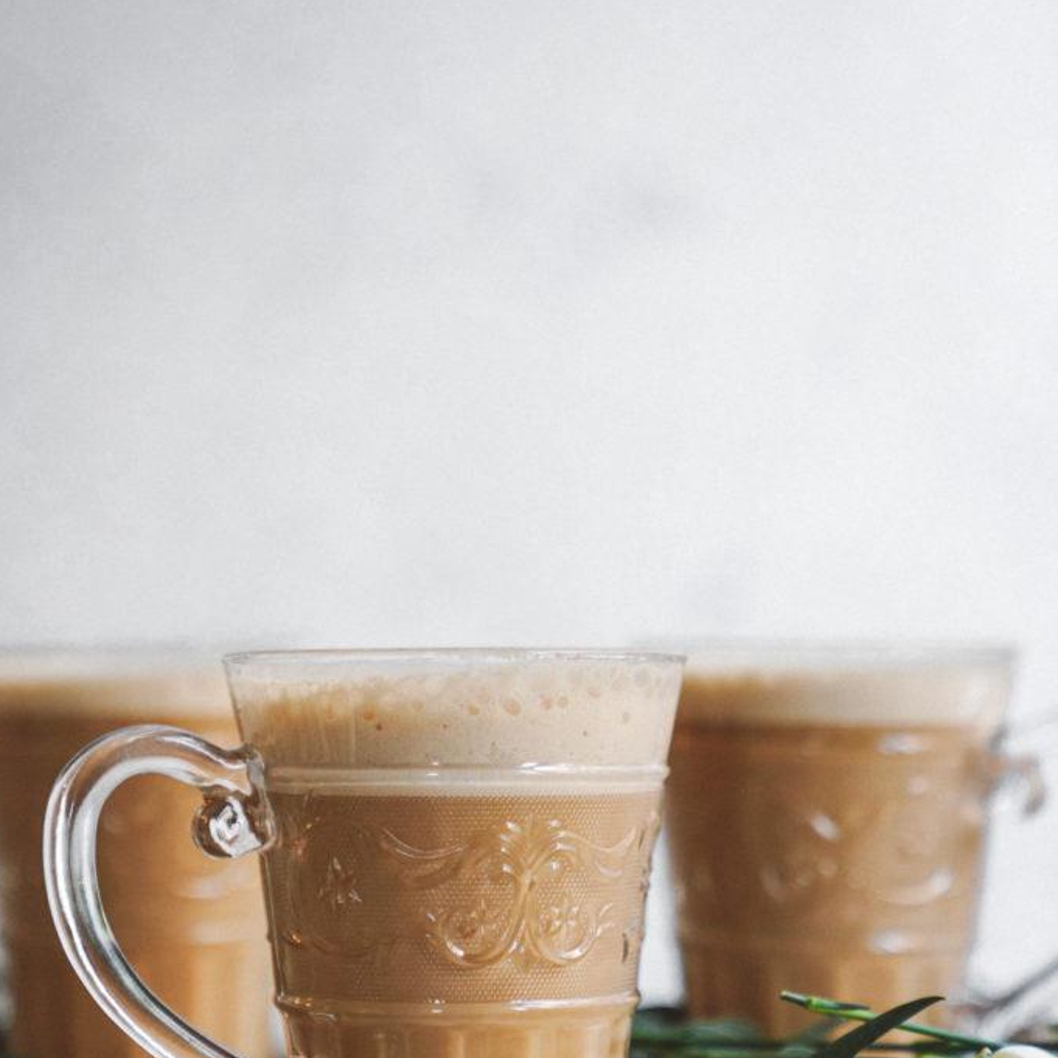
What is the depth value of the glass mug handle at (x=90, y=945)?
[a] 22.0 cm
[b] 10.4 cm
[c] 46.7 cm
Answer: c
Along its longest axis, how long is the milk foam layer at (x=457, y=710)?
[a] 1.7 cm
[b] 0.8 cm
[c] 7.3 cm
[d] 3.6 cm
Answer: c
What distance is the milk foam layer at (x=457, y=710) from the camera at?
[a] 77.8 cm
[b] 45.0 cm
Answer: b
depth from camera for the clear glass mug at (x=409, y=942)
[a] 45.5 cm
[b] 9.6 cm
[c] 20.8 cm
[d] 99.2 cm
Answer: a
